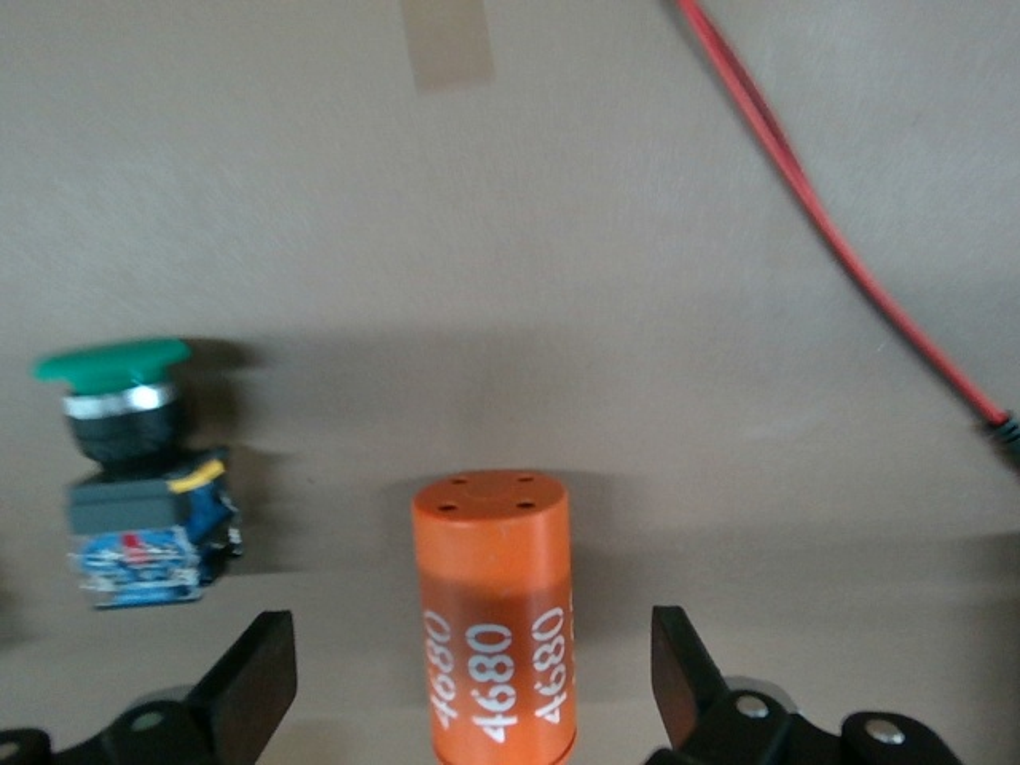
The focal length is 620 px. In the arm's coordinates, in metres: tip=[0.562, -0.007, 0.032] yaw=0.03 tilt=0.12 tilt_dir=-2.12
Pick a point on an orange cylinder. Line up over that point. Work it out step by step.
Orange cylinder: pixel (496, 615)
Going straight down, the gripper lands at: (476, 622)
Gap right in the image ≈ 0.006 m
Gap up in the image ≈ 0.005 m
Image right, in the arm's axes = (cos(yaw), sin(yaw)) = (cos(0.03), sin(0.03)) = (1.000, 0.030)
Image up, in the arm's axes = (-sin(yaw), cos(yaw)) = (-0.030, 1.000)
Move = gap right · image right + gap up · image up = 0.006 · (1.000, 0.030) + 0.005 · (-0.030, 1.000) = (0.006, 0.005) m
New position = tip + move = (0.562, -0.007) + (0.006, 0.005) = (0.568, -0.002) m
Distance to move = √(0.006² + 0.005²) = 0.008 m
Already lined up (within 0.02 m)? 0.008 < 0.02, so yes
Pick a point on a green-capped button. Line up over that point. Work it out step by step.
Green-capped button: pixel (133, 478)
Going straight down, the gripper lands at: (476, 622)
Gap right in the image ≈ -0.101 m
Gap up in the image ≈ 0.035 m
Image right, in the arm's axes = (cos(yaw), sin(yaw)) = (cos(0.03), sin(0.03)) = (1.000, 0.030)
Image up, in the arm's axes = (-sin(yaw), cos(yaw)) = (-0.030, 1.000)
Move = gap right · image right + gap up · image up = -0.101 · (1.000, 0.030) + 0.035 · (-0.030, 1.000) = (-0.102, 0.032) m
New position = tip + move = (0.562, -0.007) + (-0.102, 0.032) = (0.460, 0.025) m
Distance to move = √((-0.102)² + 0.032²) = 0.107 m
Already lined up (within 0.02 m)? 0.107 ≥ 0.02, so no
